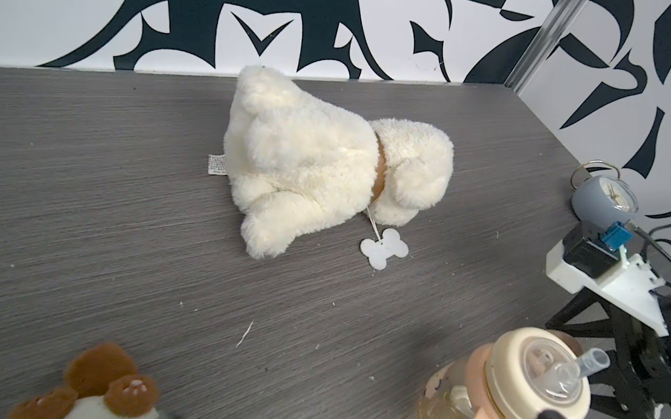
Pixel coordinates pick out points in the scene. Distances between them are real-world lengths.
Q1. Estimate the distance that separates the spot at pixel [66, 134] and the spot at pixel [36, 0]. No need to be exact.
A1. About 14 cm.

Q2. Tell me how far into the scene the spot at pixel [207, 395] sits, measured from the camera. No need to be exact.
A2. About 26 cm.

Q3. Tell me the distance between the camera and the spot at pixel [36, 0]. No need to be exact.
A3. About 40 cm.

